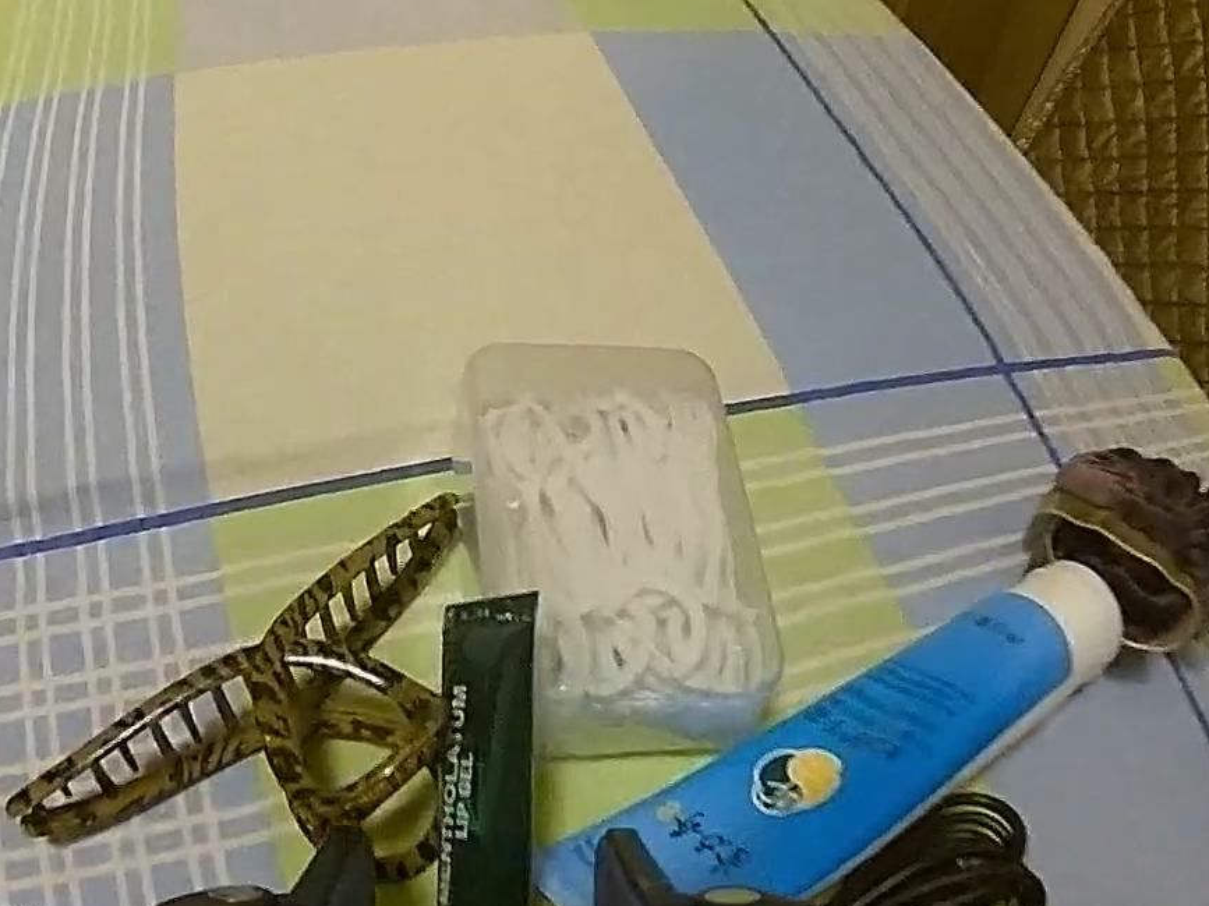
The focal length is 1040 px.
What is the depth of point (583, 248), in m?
0.27
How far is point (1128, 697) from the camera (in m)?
0.22
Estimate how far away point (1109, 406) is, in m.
0.27
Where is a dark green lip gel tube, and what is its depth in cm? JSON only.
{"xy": [488, 813], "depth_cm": 16.2}
